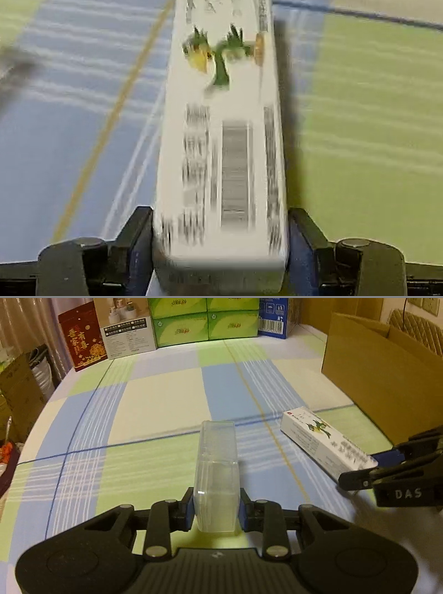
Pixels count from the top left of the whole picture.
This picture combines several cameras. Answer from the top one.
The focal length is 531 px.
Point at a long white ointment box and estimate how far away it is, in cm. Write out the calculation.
Position in the image: (222, 114)
Edge pixels: (161, 136), (282, 136)
Span in the image = 282 - 161 = 121 px
Real span ≈ 3.5 cm
Depth = focal length · real span / span in the image = 531 · 3.5 / 121 = 15.4 cm
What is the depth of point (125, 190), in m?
0.197
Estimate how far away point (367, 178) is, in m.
0.191
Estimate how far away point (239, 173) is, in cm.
14.4
